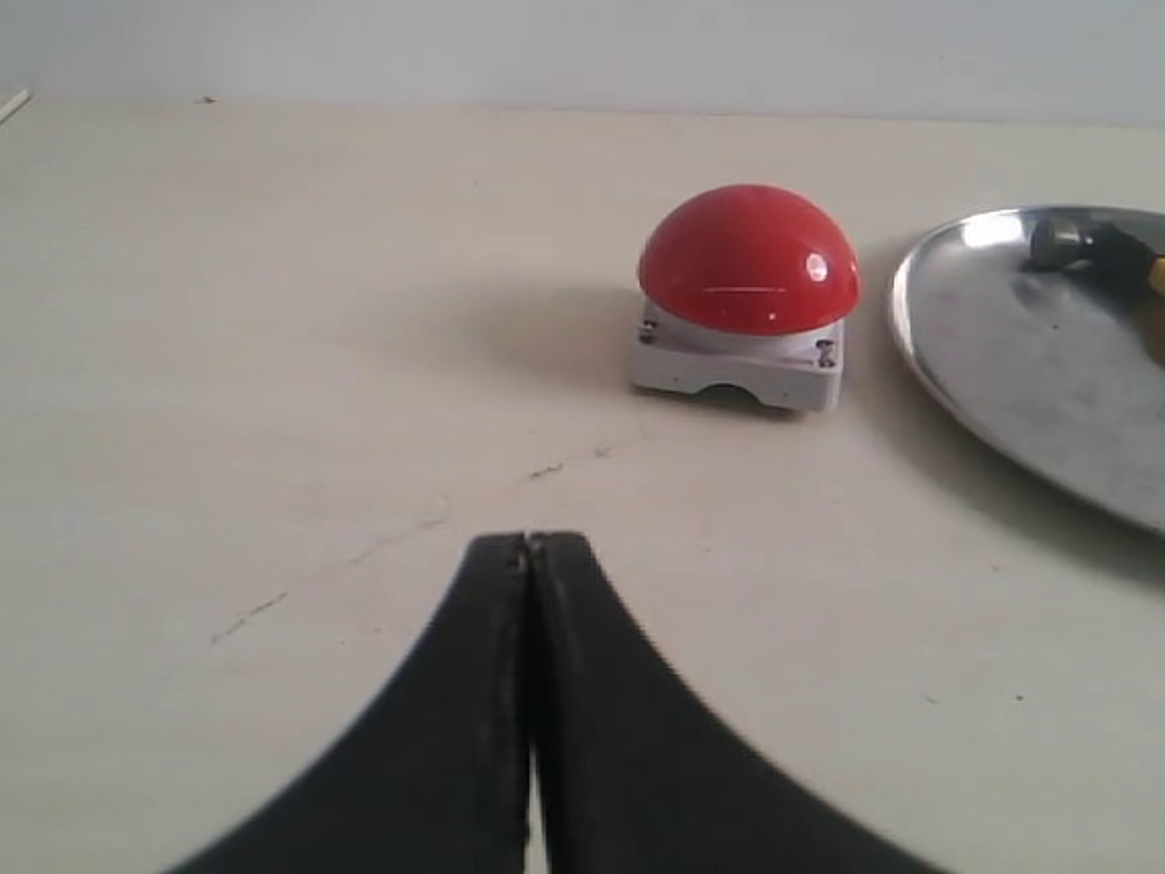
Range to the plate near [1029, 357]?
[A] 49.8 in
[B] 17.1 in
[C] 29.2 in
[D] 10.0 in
B
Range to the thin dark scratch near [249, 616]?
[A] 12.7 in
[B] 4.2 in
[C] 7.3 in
A
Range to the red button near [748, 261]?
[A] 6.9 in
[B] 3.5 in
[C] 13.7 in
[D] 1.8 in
C
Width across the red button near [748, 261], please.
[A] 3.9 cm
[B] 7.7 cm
B
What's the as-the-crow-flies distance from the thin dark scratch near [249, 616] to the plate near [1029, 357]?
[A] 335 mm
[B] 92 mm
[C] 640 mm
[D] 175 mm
A
